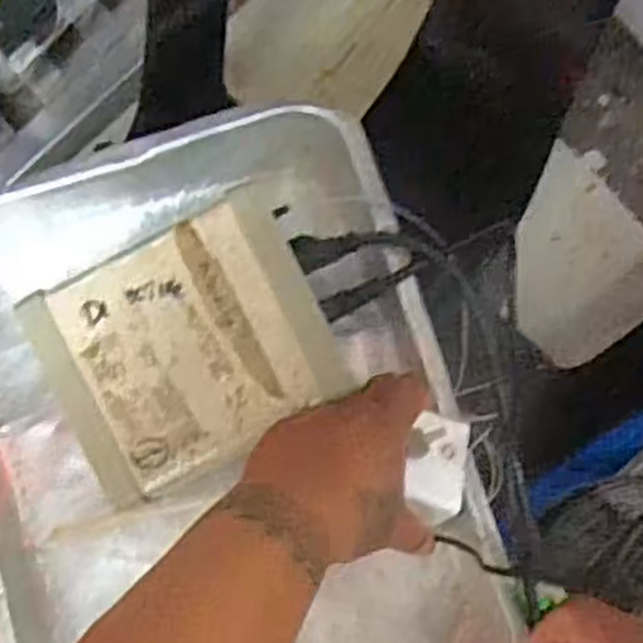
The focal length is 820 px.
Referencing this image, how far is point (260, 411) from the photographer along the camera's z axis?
50.1 cm

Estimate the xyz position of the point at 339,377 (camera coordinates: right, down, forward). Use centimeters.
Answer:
(1.0, 3.6, 51.6)

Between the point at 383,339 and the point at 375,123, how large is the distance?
0.472 ft

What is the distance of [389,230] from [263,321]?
106mm

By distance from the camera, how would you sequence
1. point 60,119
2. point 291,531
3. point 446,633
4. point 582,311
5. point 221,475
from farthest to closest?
point 582,311 → point 60,119 → point 446,633 → point 221,475 → point 291,531

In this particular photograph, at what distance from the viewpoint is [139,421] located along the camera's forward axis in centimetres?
50.2

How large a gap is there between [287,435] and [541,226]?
2.087 feet

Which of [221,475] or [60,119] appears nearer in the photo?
[221,475]

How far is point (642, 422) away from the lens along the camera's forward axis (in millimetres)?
614

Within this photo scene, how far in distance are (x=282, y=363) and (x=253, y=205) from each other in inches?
3.84

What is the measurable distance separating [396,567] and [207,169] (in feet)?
1.052

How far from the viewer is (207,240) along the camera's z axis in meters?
0.518

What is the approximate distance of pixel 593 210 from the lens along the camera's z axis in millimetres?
1027

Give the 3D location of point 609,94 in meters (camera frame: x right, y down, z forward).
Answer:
(0.330, -0.256, 1.034)

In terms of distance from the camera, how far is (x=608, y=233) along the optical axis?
102.9 centimetres

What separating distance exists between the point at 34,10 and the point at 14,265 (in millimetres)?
358

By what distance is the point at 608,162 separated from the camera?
3.389ft

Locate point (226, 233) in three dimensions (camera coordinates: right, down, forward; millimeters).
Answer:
(-60, -53, 515)

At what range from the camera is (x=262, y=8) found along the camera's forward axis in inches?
40.81

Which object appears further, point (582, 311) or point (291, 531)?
point (582, 311)

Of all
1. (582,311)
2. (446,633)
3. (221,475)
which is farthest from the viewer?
(582,311)

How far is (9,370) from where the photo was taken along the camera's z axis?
57.8cm

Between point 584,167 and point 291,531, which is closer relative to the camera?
point 291,531
